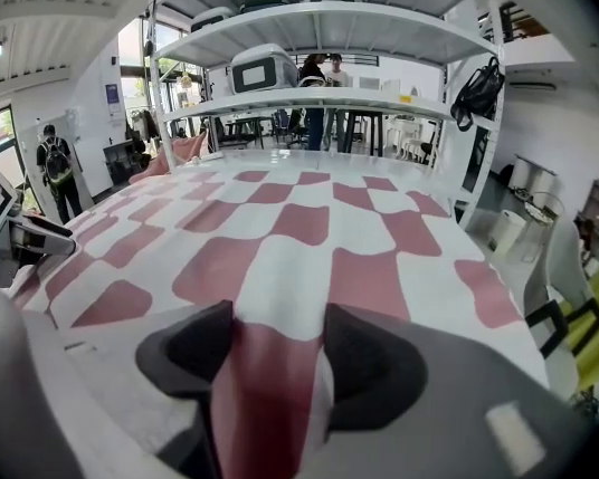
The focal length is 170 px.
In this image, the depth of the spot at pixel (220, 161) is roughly 39.8 inches.
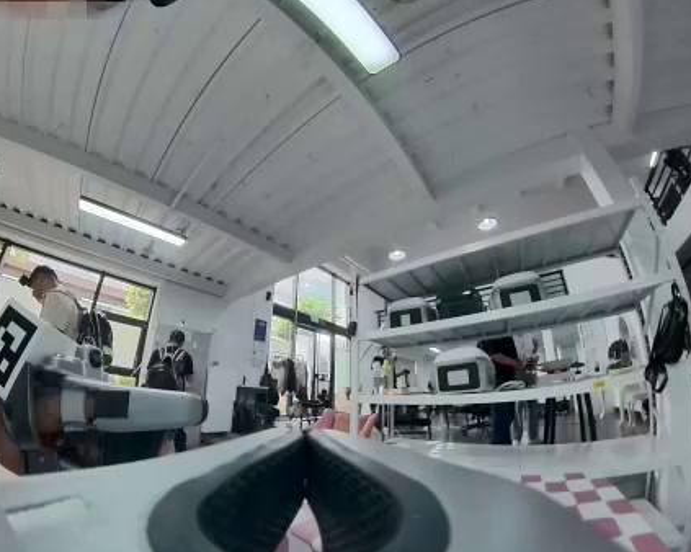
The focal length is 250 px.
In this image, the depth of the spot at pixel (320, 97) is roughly 65.3 inches.
